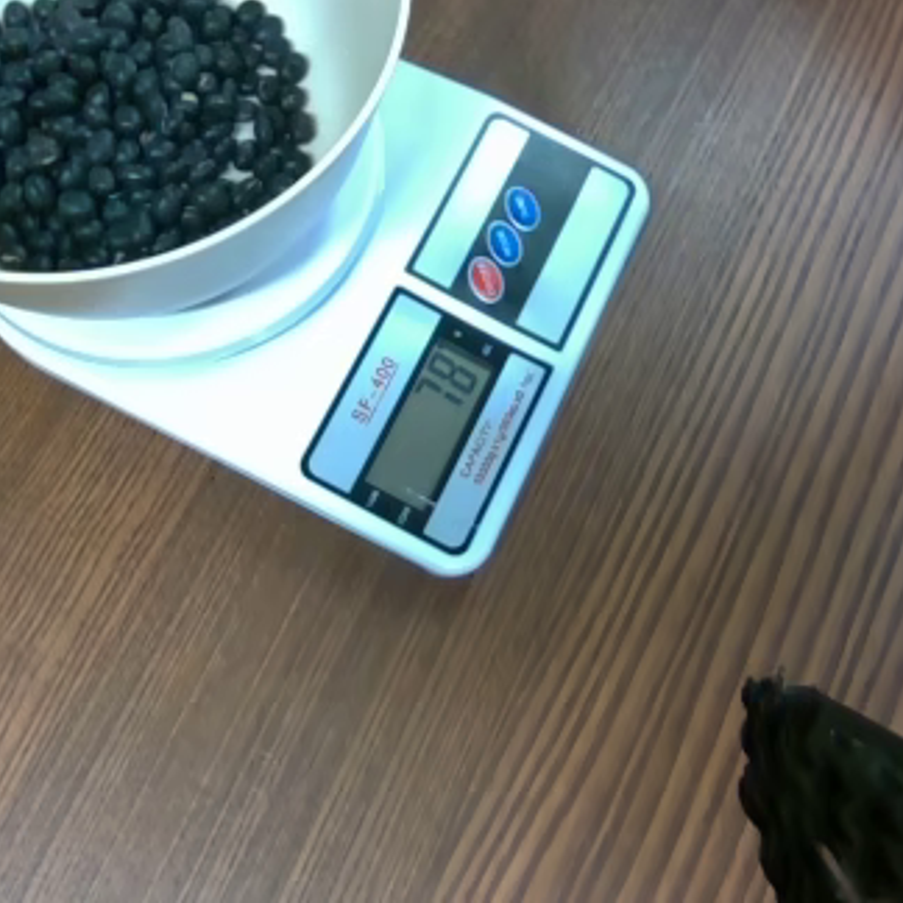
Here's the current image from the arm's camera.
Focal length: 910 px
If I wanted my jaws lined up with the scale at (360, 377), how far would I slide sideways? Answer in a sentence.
The lateral shift required before the jaws line up with the scale at (360, 377) is 0.6 cm right.
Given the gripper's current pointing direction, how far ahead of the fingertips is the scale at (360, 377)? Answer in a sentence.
In the gripper's forward direction, the gap from the tips to the scale at (360, 377) measures 18.3 cm.
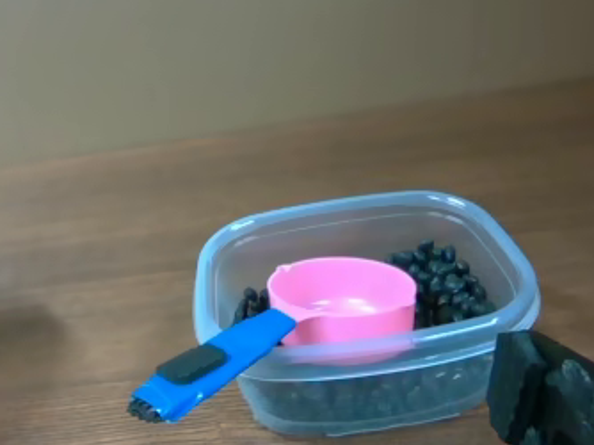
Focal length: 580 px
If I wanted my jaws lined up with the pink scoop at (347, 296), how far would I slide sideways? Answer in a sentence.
The lateral shift required before the jaws line up with the pink scoop at (347, 296) is 6.4 cm right.
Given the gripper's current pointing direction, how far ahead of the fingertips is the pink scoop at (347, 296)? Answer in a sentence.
In the gripper's forward direction, the gap from the tips to the pink scoop at (347, 296) measures 18.2 cm.
